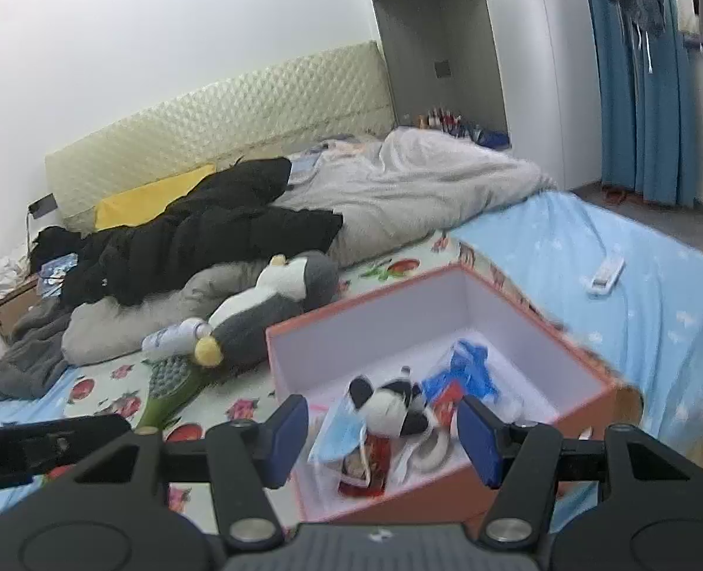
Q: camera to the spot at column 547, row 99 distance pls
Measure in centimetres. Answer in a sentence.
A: The spot at column 547, row 99 is at a depth of 197.1 cm.
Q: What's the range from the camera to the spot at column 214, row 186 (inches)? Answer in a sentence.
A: The distance between the lens and the spot at column 214, row 186 is 46.4 in.
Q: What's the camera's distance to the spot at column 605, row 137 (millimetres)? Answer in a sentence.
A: The distance between the lens and the spot at column 605, row 137 is 2151 mm.
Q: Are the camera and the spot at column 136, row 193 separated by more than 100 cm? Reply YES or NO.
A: YES
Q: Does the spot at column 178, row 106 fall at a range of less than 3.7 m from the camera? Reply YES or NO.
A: YES
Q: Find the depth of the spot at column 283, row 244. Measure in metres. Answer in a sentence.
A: From where the picture was taken, the spot at column 283, row 244 is about 0.876 m away.
